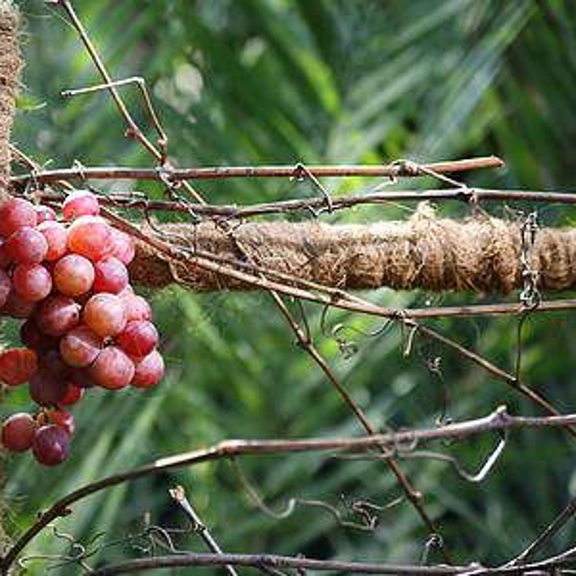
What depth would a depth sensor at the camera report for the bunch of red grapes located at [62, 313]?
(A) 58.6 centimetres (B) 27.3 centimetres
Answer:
(A)
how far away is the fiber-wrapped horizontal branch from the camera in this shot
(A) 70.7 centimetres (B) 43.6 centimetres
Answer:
(A)
